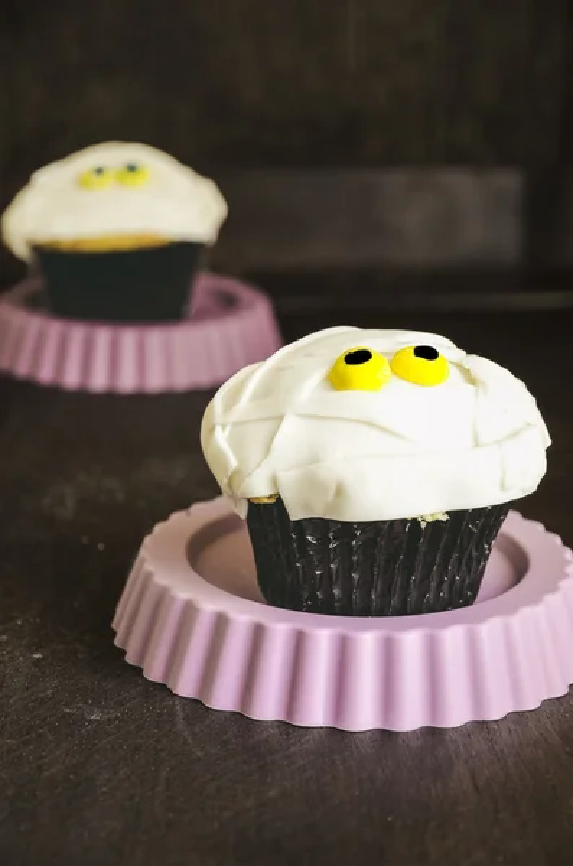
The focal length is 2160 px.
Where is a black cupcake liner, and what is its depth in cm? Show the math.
Position in the image: (371, 560)
Opposite edges: (256, 563), (487, 560)
Size in pixels = √((487 − 256)² + (563 − 560)²) = 231 px
Physical size ≈ 5.6 cm
Distance from the camera = focal length × physical size / size in pixels = 2160 × 5.6 / 231 = 52.4 cm
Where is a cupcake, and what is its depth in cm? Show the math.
Position in the image: (374, 469)
Opposite edges: (212, 472), (544, 461)
Size in pixels = √((544 − 212)² + (472 − 461)²) = 332 px
Physical size ≈ 7.9 cm
Distance from the camera = focal length × physical size / size in pixels = 2160 × 7.9 / 332 = 51.4 cm
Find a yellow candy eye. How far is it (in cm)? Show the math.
Position in the image: (360, 371)
Opposite edges: (328, 375), (388, 367)
Size in pixels = √((388 − 328)² + (375 − 367)²) = 61 px
Physical size ≈ 1.4 cm
Distance from the camera = focal length × physical size / size in pixels = 2160 × 1.4 / 61 = 49.6 cm
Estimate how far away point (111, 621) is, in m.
0.573
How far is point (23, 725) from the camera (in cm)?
52.0
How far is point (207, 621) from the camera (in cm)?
52.6
